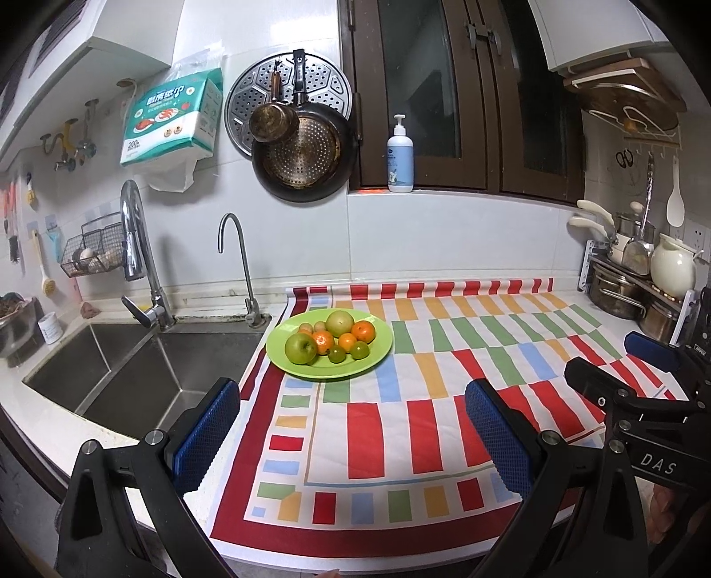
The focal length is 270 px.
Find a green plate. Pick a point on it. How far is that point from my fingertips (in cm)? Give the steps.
Where the fingertips would meet: pixel (351, 373), depth ≈ 13.1 cm
Green plate: pixel (319, 370), depth ≈ 40.2 cm
Forward = object depth - fingertip depth = 40.2 - 13.1 = 27.1 cm
Right of the fingertips ≈ -4.9 cm
Down from the fingertips ≈ 6.7 cm
Straight-line distance = √(forward² + right² + down²) = √(27.1² + (-4.9)² + 6.7²) = 28.3 cm
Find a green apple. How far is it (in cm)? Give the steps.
Location: (300, 348)
Edge pixels: (284, 348), (317, 348)
Size in the image = 317 - 284 = 33 px
Physical size ≈ 5.0 cm
Depth = focal length · physical size / size in the image = 270 · 5.0 / 33 = 40.9 cm
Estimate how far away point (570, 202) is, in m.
0.62
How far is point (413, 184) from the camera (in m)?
0.59
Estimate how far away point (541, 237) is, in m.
0.61
